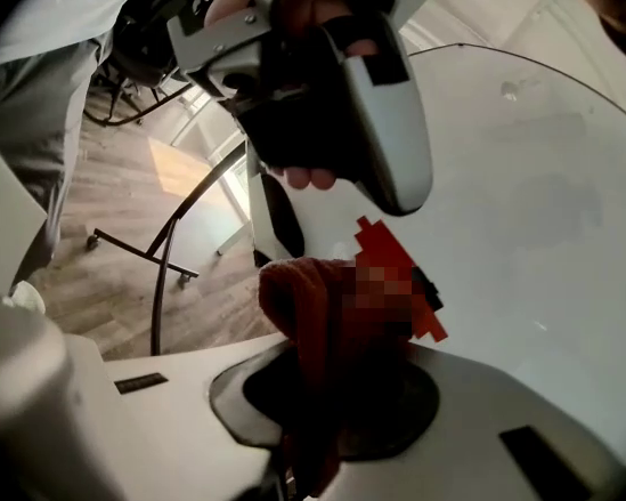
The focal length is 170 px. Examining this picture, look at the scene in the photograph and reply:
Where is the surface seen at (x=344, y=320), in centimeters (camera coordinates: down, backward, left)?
(3.4, -7.9, -1.5)

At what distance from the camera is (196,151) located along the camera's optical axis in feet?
5.569

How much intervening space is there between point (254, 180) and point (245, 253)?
145.8 centimetres

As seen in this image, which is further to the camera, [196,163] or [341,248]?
[196,163]

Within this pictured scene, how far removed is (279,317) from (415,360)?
0.224 feet

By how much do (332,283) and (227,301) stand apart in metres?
1.185

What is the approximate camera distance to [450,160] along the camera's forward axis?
0.150m

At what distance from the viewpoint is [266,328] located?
1216 millimetres

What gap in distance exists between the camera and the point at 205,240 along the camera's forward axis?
1.207 meters

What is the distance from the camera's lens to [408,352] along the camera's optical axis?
2.79 inches

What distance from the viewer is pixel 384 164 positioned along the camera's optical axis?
0.247 ft

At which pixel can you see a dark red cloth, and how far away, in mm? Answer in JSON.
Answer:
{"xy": [318, 308], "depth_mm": 75}

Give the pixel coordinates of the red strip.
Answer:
(399,269)

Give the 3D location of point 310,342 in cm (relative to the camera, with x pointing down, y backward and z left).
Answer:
(4.1, -7.2, 0.1)

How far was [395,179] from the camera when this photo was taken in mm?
79

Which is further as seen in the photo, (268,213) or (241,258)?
(241,258)

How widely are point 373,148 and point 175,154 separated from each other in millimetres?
2077

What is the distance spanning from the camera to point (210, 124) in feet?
5.347

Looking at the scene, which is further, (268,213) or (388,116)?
(268,213)
